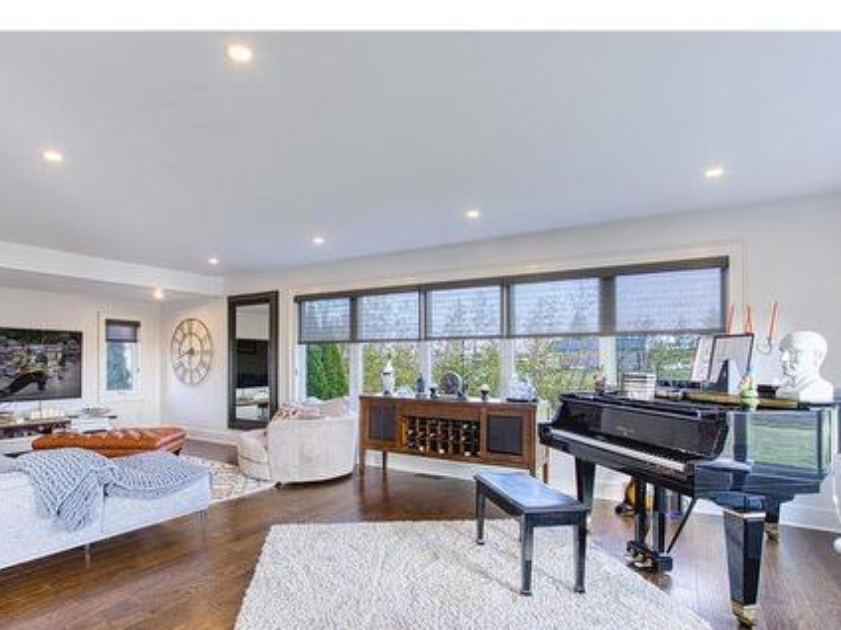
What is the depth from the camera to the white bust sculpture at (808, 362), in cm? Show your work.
Edges: (805, 330), (805, 402)
Physical size across the view ≈ 38.1 cm
Size in pixels = 402 − 330 = 72 px
Focal length ≈ 490 px
Depth = focal length × physical size ÷ size in pixels = 490 × 38.1 ÷ 72 = 259.3 cm
